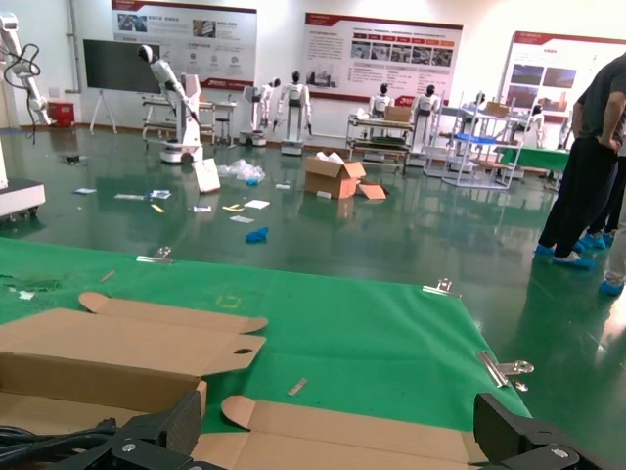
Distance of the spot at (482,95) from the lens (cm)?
549 centimeters.
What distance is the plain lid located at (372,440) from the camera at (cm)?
42 centimeters.
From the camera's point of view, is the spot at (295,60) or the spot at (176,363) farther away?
The spot at (295,60).
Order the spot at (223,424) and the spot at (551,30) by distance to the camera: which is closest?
The spot at (223,424).
